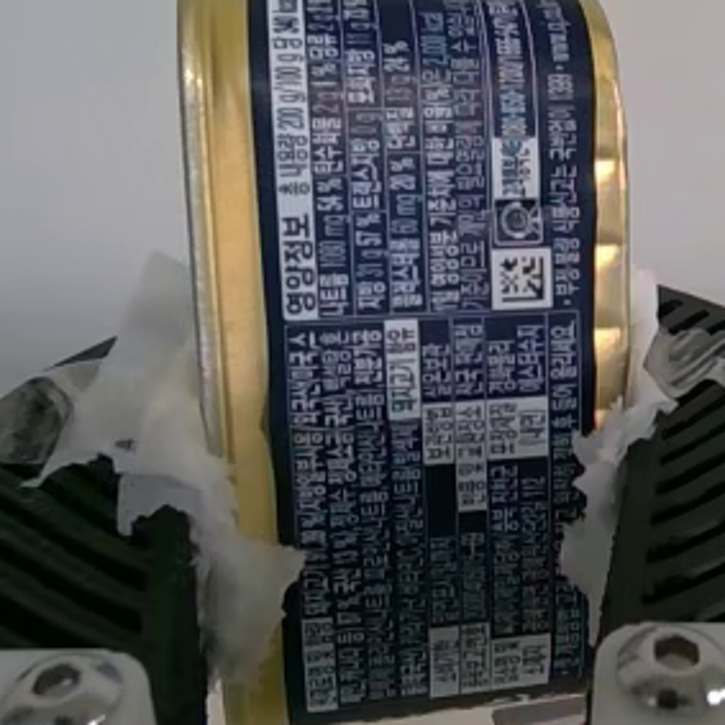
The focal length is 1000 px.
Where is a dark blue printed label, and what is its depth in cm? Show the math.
Pixel: (421, 114)
Edges: (271, 354), (593, 336)
Apparent size = √((593 − 271)² + (354 − 336)²) = 323 px
True size ≈ 3.4 cm
Distance from the camera = focal length × true size / apparent size = 1000 × 3.4 / 323 = 10.5 cm
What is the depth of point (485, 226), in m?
0.11
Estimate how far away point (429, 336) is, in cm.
10.6
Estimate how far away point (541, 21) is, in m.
0.11
